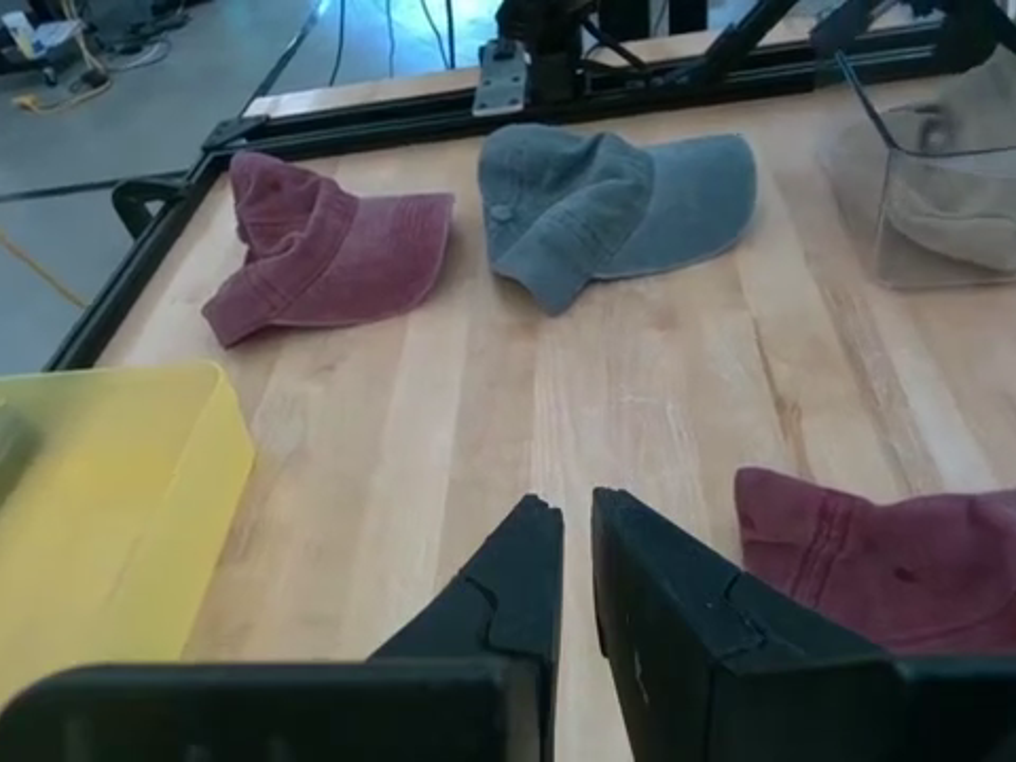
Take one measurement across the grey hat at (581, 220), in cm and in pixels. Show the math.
Actual size ≈ 19.7 cm
Edge pixels: (485, 220), (748, 220)
Size in the image = 748 - 485 = 263 px
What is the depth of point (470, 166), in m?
0.642
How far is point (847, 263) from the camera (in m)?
0.463
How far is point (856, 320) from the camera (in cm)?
42.6
